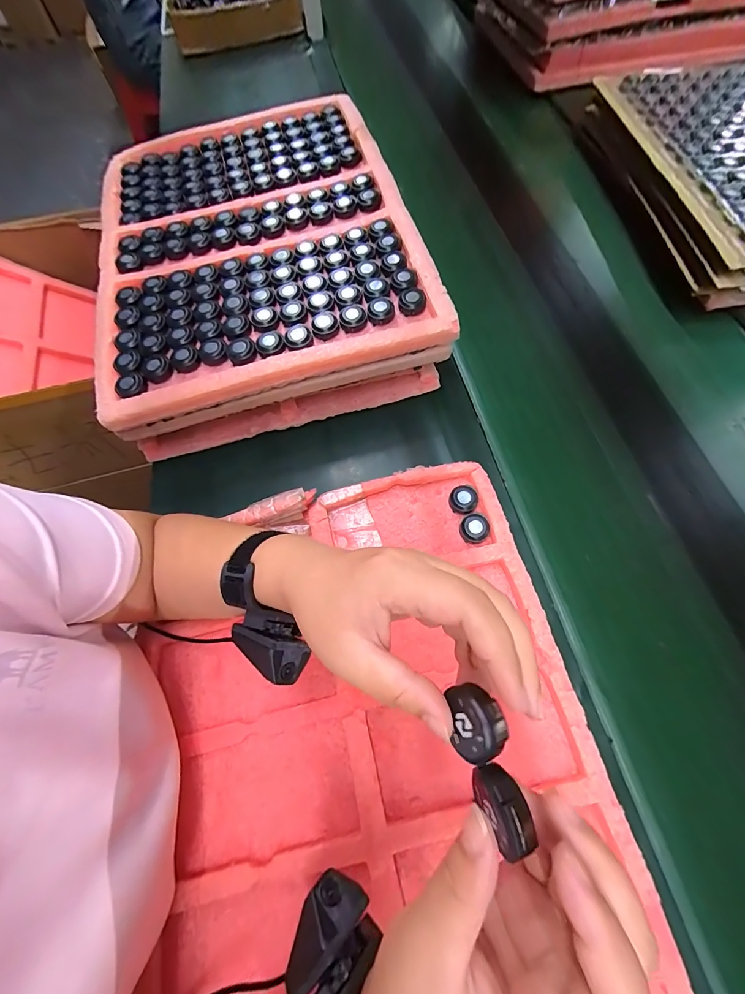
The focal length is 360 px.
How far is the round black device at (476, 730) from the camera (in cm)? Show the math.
Edge pixels: (475, 684), (475, 766)
Physical span ≈ 3.5 cm
Span in the image = 766 − 684 = 82 px
Distance from the camera = focal length × physical span / span in the image = 360 × 3.5 / 82 = 15.4 cm
